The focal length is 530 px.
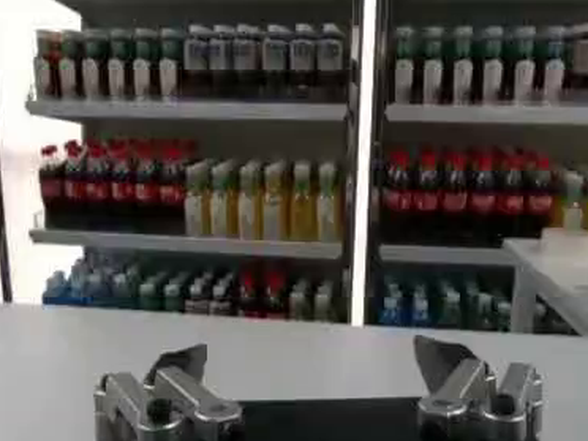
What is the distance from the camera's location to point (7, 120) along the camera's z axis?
214.6 centimetres

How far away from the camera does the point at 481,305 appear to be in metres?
1.34

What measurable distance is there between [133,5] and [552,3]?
1.15m

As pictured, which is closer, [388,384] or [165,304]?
[388,384]

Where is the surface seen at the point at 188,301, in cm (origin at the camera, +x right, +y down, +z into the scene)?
(-30.0, 23.0, 149.0)

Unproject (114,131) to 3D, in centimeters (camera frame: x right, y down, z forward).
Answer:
(-55.7, -27.3, 164.5)

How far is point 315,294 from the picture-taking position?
1.47 meters

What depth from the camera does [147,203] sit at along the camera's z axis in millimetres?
1501

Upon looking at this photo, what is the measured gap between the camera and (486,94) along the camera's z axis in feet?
4.29

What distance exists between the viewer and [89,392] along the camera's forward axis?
534 mm

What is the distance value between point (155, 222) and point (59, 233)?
266 millimetres

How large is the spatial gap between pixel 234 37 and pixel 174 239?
56.6 centimetres

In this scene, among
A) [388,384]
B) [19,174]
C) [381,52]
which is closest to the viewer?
[388,384]

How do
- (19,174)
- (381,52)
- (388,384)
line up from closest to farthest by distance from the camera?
(388,384)
(381,52)
(19,174)

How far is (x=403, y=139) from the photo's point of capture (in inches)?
60.50

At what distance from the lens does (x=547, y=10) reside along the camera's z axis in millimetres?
1407

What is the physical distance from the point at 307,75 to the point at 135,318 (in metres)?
0.88

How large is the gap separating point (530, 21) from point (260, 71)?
0.74 m

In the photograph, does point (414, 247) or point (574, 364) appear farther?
point (414, 247)

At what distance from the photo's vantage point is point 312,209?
1409 mm

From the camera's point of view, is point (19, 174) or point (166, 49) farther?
point (19, 174)

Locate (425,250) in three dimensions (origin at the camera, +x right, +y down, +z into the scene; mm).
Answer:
(325, 74, 1283)

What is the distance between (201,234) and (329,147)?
47.5 centimetres
